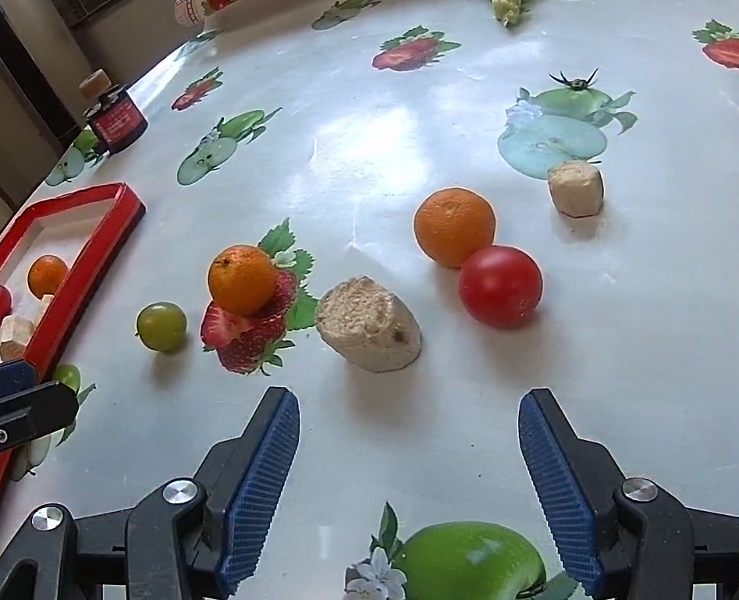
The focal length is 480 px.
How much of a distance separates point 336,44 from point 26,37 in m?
1.83

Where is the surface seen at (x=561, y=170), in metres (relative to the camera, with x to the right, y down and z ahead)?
(0.088, -0.059, 0.203)

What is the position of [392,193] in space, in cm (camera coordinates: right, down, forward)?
(1.3, -5.8, 25.9)

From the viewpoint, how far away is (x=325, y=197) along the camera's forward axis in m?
0.28

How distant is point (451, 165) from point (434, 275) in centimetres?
7.6

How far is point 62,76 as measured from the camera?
1.56 metres

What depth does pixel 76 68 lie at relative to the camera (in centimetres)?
162.4

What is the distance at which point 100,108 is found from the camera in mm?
445

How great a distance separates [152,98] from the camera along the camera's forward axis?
21.68 inches

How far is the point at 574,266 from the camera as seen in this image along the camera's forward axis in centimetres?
19.1

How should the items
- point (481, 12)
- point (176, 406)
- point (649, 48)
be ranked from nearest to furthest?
point (176, 406)
point (649, 48)
point (481, 12)

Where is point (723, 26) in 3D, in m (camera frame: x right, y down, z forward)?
(0.279, -0.216, 0.258)

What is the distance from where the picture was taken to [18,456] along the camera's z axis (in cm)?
24.5

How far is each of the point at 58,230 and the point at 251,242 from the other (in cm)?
27.9

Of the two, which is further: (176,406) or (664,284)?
(176,406)

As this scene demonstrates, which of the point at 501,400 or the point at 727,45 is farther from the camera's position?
the point at 727,45

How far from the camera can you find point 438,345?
193 millimetres

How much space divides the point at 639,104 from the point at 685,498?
0.728 ft

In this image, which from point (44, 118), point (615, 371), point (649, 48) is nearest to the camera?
point (615, 371)

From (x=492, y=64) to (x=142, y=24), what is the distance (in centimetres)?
190.9

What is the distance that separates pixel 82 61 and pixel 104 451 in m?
2.12

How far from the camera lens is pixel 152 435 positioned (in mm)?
218

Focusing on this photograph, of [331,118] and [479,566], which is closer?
[479,566]
